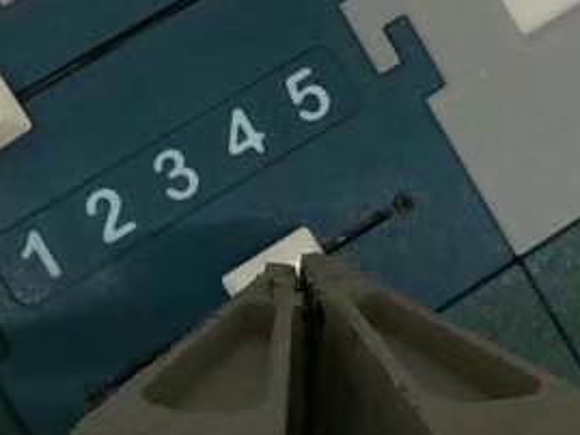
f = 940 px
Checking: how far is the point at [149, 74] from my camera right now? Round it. Roughly 18 cm.
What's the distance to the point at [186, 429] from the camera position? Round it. Roughly 8 cm.
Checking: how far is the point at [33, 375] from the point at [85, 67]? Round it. Roughly 6 cm.
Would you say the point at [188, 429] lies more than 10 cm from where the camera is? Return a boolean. False
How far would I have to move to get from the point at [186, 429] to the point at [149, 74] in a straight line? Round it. Roughly 11 cm.
